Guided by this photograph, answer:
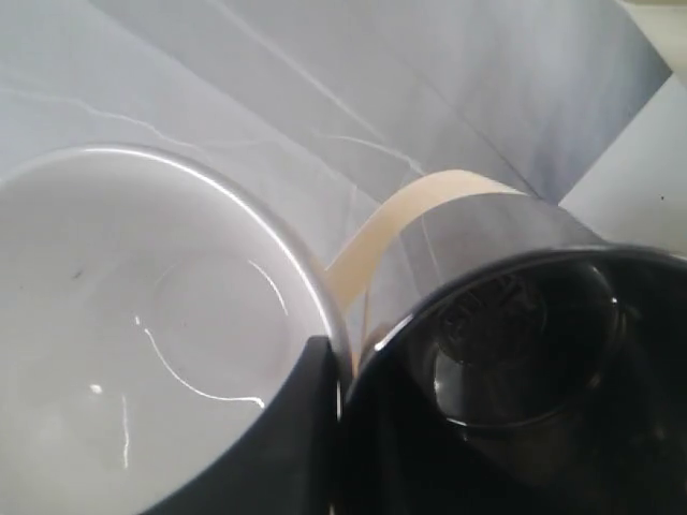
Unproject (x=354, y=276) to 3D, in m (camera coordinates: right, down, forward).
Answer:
(0.008, 0.026, 0.319)

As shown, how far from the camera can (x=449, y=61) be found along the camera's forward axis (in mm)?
402

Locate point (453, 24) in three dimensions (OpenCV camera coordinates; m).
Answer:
(0.082, -0.154, 0.392)

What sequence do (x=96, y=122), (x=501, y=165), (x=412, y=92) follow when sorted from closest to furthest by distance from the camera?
(x=96, y=122) → (x=412, y=92) → (x=501, y=165)

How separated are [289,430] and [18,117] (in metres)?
0.33

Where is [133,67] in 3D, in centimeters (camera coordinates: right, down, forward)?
(-13.0, -10.5, 33.4)

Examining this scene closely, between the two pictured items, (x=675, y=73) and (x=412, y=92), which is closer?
(x=675, y=73)

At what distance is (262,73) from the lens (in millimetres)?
362

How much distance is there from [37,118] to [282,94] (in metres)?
0.15

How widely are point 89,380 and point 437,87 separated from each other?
0.33 meters

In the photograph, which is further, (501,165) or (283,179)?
(501,165)

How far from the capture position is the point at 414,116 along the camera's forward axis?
41.1cm

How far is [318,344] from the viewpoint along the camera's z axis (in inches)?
4.28

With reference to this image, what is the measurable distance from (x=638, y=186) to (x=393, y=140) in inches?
6.90

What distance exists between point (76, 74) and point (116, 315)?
8.97 inches

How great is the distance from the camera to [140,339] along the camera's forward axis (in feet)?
0.52

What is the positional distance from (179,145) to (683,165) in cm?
33.8

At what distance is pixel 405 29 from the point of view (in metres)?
0.38

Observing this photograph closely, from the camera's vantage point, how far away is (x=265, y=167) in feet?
1.28

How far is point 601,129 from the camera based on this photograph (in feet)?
1.53

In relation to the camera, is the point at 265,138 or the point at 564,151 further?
the point at 564,151

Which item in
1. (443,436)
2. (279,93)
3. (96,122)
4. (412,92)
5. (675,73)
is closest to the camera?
(443,436)

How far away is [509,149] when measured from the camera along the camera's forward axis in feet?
1.47
